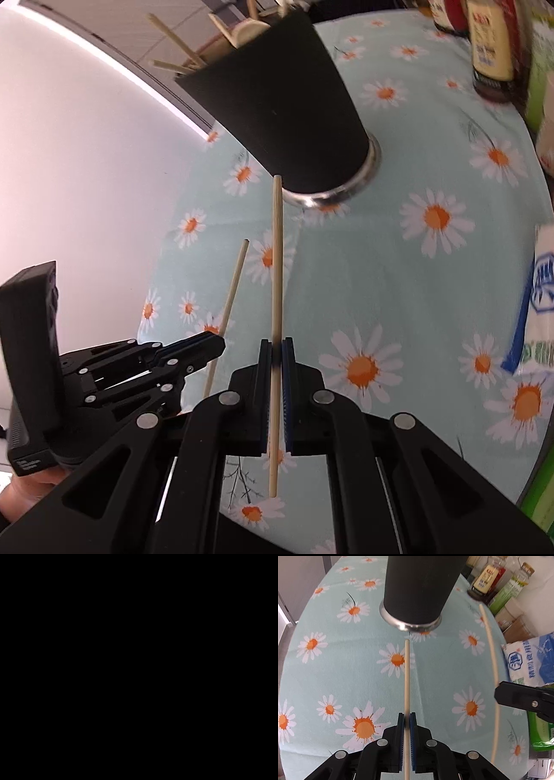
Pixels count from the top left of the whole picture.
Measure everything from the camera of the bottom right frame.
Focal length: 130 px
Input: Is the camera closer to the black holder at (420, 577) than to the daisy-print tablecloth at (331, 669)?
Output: yes
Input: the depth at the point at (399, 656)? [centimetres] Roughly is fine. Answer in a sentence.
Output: The depth of the point at (399, 656) is 20cm.
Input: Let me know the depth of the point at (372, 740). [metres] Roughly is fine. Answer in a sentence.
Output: The estimated depth of the point at (372, 740) from the camera is 0.14m.
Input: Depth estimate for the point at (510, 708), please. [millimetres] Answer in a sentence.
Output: The point at (510, 708) sits 206mm from the camera.
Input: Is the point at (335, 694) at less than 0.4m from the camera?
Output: yes
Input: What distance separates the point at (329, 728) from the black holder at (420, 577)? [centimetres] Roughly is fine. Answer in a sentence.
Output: From the point at (329, 728) to the black holder at (420, 577) it is 22cm.
